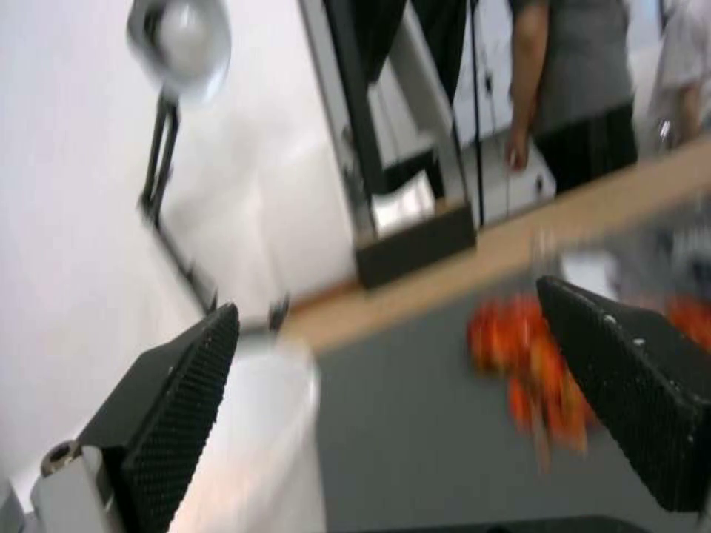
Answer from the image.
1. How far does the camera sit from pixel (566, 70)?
It's 953 mm away.
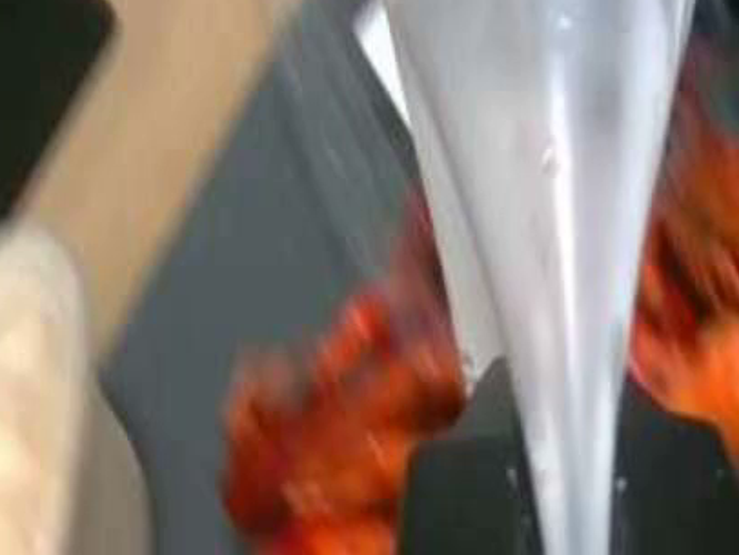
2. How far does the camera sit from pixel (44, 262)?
It's 363 mm away.
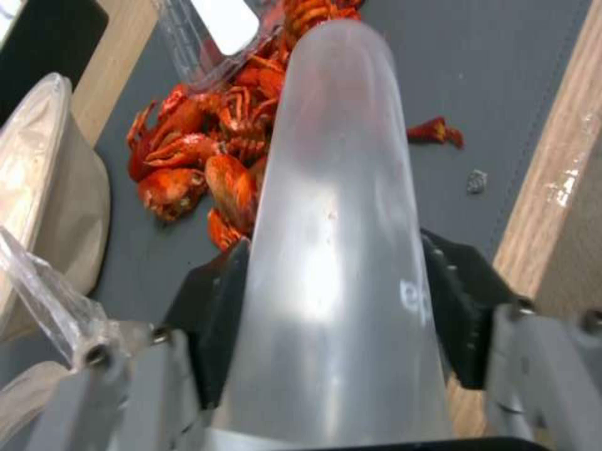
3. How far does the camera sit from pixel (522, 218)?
It's 130 mm away.
